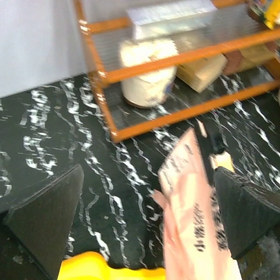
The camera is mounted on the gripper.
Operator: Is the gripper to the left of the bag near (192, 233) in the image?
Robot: Yep
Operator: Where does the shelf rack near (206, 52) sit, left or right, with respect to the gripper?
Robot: Right
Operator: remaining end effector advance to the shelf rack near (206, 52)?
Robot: Roughly 320 mm
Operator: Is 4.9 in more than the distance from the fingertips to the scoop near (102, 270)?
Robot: Nope
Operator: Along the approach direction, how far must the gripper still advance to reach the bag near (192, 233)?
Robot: Roughly 24 mm
